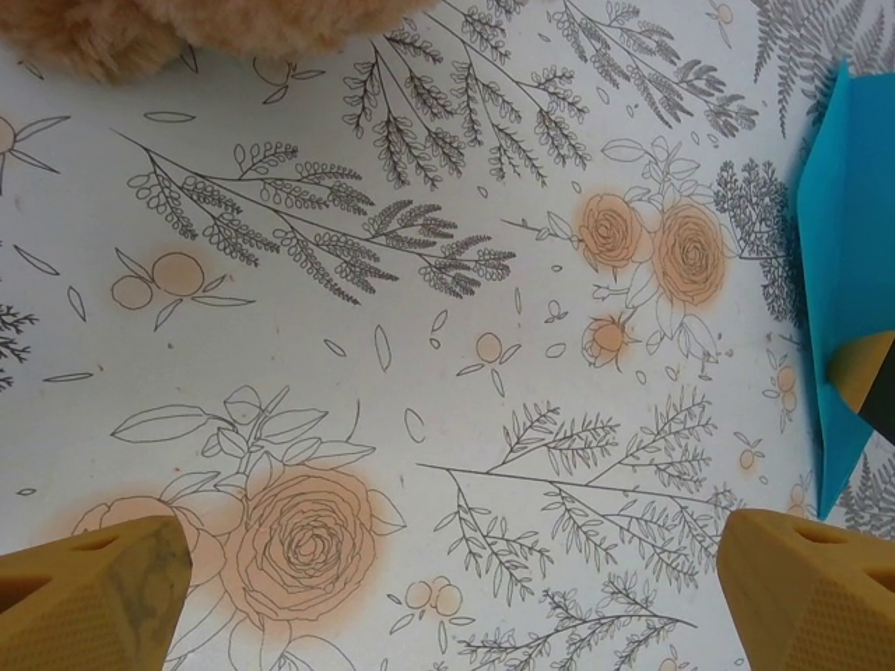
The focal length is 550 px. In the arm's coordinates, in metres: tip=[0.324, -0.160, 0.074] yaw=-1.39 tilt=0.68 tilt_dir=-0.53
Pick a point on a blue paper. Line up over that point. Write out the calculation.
Blue paper: at (846, 188)
Going straight down, the gripper lands at: (343, 475)
Offset right in the picture ≈ 0.238 m
Offset up in the picture ≈ 0.110 m
Picture right, in the arm's axes = (cos(yaw), sin(yaw)) = (cos(-1.39), sin(-1.39)) = (0.180, -0.984)
Picture up, in the arm's axes = (-sin(yaw), cos(yaw)) = (0.984, 0.180)
Move = offset right * picture right + offset up * picture up = 0.238 * (0.180, -0.984) + 0.110 * (0.984, 0.180) = (0.151, -0.214) m
New position = tip + move = (0.324, -0.160) + (0.151, -0.214) = (0.475, -0.374) m
Distance to move = sqrt(0.151^2 + (-0.214)^2) = 0.262 m
Already lined up (within 0.02 m)? 0.262 >= 0.02, so no
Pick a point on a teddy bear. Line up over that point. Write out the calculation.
Teddy bear: at (104, 41)
Going straight down, the gripper lands at: (343, 475)
Offset right in the picture ≈ -0.057 m
Offset up in the picture ≈ 0.099 m
Picture right, in the arm's axes = (cos(yaw), sin(yaw)) = (cos(-1.39), sin(-1.39)) = (0.180, -0.984)
Picture up, in the arm's axes = (-sin(yaw), cos(yaw)) = (0.984, 0.180)
Move = offset right * picture right + offset up * picture up = -0.057 * (0.180, -0.984) + 0.099 * (0.984, 0.180) = (0.087, 0.074) m
New position = tip + move = (0.324, -0.160) + (0.087, 0.074) = (0.411, -0.086) m
Distance to move = sqrt(0.087^2 + 0.074^2) = 0.114 m
Already lined up (within 0.02 m)? 0.114 >= 0.02, so no
